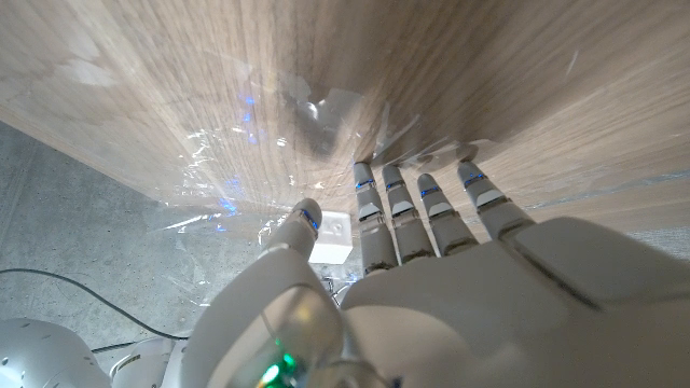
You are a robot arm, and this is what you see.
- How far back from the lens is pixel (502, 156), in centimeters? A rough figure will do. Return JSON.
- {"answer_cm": 15}
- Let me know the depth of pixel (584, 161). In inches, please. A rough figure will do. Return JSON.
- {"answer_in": 6}
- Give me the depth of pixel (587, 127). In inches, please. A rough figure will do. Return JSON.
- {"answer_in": 5}
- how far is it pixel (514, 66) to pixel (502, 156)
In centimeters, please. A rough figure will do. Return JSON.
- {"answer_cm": 7}
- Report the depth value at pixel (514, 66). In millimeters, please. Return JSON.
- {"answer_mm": 92}
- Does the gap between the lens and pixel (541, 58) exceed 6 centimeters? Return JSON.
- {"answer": true}
